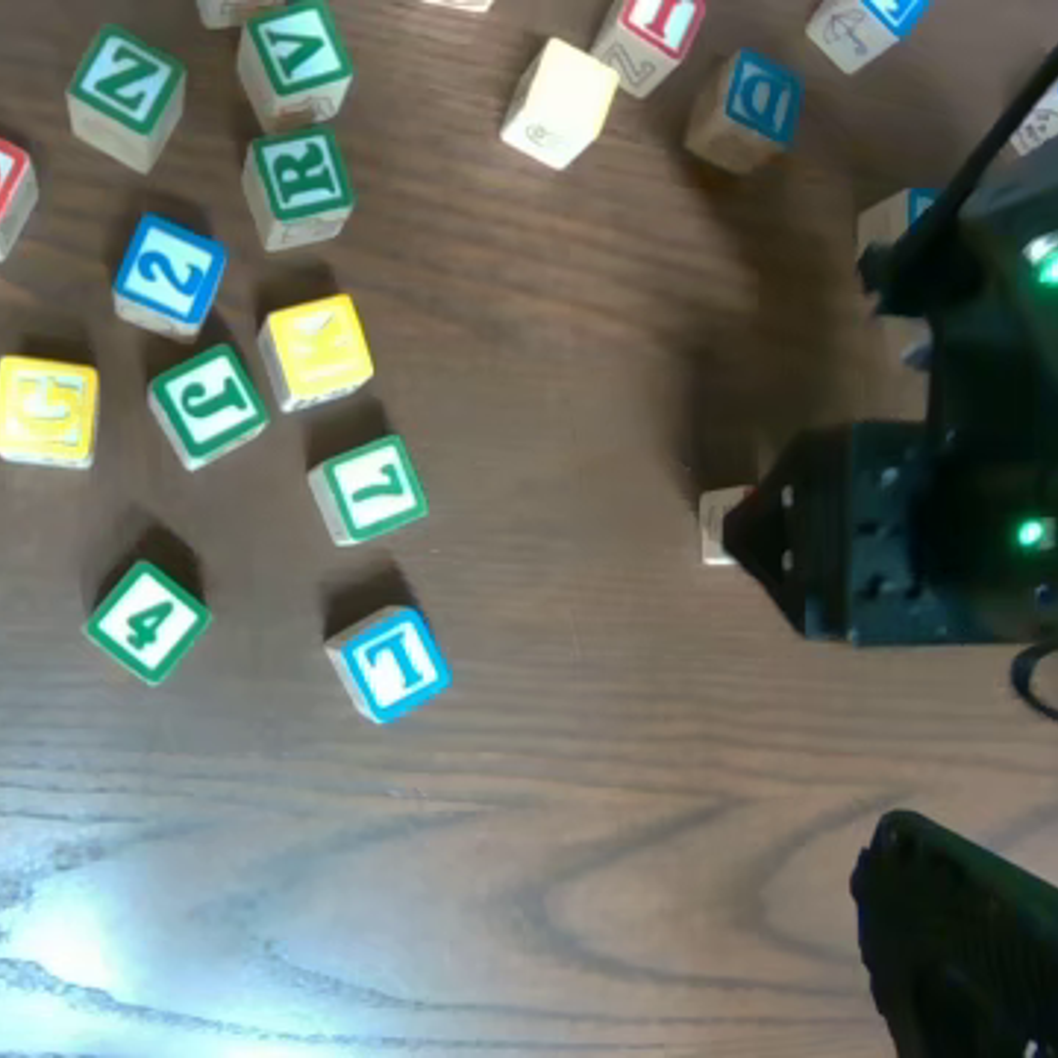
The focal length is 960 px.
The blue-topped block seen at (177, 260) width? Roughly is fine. 31 mm
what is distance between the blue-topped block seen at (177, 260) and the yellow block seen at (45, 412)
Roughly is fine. 66 mm
